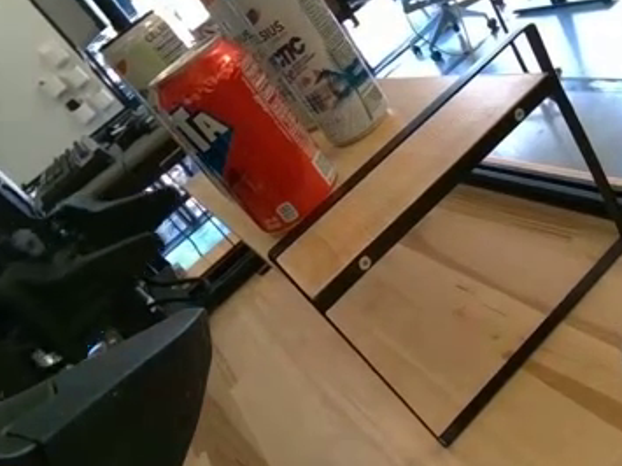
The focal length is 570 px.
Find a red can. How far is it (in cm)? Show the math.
Pixel: (237, 128)
Edges: (182, 56), (304, 215)
Size in the image = √((304 - 182)² + (215 - 56)²) = 200 px
Real size ≈ 11.9 cm
Depth = focal length · real size / size in the image = 570 · 11.9 / 200 = 33.9 cm
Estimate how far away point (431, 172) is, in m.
0.334
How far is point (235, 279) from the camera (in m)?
0.720
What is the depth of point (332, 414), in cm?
45.2
